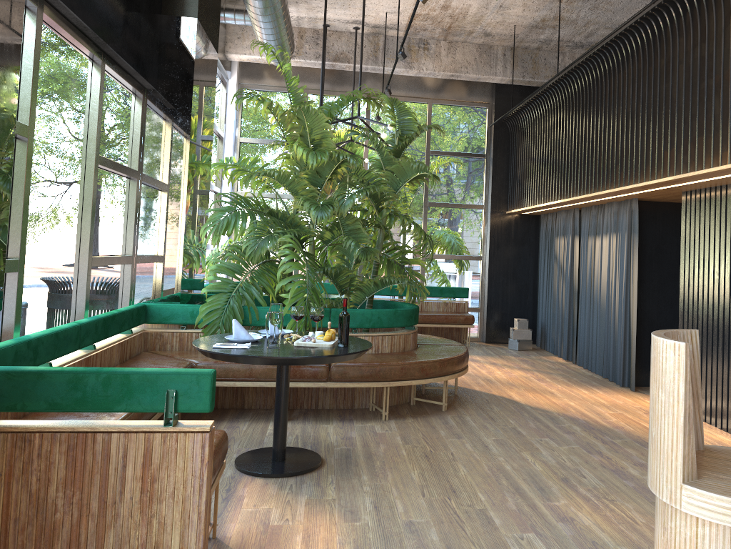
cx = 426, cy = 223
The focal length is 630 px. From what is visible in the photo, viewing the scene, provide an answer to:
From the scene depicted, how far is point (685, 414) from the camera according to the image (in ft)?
6.03

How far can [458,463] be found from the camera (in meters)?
4.10

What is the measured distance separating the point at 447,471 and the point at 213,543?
1.54m

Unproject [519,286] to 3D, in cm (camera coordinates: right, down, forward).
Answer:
(146, 98, 992)

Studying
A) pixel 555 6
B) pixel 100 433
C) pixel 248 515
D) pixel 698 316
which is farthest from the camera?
pixel 555 6

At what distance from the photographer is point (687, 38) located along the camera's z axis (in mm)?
5098

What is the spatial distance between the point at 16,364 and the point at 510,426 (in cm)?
345

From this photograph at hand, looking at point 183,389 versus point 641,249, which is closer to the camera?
point 183,389

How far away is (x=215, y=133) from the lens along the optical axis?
887 cm

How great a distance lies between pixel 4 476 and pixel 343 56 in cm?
742

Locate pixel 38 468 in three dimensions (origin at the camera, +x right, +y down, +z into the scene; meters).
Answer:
(-1.44, 0.91, 2.37)

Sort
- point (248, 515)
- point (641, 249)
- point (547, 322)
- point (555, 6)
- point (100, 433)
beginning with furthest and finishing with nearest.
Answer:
point (547, 322), point (555, 6), point (641, 249), point (248, 515), point (100, 433)

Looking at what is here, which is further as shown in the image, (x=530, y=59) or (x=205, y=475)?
(x=530, y=59)

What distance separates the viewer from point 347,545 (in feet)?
9.51

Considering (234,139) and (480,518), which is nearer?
(480,518)

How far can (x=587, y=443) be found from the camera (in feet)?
15.3

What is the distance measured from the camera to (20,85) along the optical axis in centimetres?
333

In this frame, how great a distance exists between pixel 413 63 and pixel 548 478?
659 centimetres

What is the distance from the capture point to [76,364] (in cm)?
378

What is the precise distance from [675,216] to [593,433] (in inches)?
121

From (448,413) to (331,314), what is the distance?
4.26ft

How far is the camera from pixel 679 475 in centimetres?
183

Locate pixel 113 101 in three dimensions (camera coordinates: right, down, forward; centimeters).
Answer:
(-234, -91, 476)
